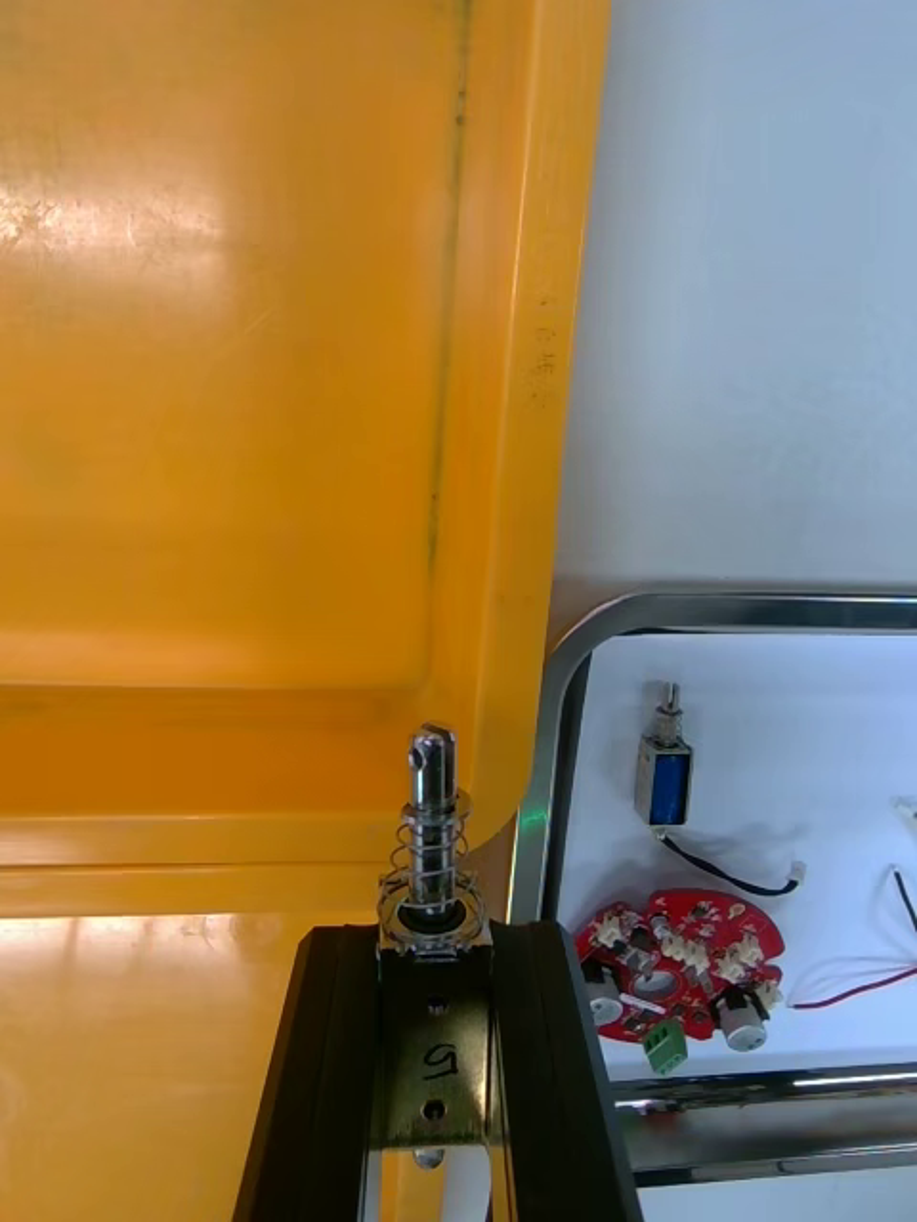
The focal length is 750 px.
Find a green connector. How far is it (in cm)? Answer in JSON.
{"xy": [667, 1045], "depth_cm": 30.3}
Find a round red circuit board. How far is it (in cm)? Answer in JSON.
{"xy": [679, 951], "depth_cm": 28.5}
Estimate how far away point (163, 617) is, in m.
0.240
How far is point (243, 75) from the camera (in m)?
0.198
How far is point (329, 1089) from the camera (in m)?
0.075
